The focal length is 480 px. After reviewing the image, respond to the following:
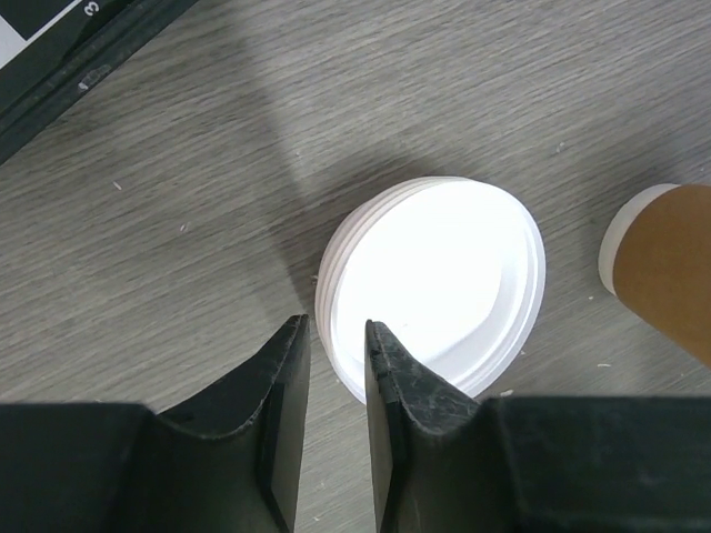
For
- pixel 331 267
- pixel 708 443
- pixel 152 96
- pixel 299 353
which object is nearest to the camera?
pixel 708 443

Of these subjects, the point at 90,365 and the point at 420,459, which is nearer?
the point at 420,459

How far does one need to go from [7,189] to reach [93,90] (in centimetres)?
4.1

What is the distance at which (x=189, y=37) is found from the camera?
0.145 m

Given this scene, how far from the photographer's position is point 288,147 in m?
0.168

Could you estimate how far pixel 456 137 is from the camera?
188 mm

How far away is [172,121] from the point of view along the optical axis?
153 millimetres

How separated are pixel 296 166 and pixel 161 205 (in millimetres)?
48

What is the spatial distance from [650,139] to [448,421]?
20.7cm

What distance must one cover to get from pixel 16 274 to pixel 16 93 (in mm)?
64

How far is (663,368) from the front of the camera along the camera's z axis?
0.293 m

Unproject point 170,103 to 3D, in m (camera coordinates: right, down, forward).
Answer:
(-0.059, -0.052, 0.150)

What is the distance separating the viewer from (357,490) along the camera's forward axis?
248 millimetres

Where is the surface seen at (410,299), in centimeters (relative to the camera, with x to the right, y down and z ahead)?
(2.1, 1.3, 18.8)

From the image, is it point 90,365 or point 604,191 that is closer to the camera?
point 90,365

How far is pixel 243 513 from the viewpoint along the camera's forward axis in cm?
6.1

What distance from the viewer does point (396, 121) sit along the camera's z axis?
17.7 centimetres
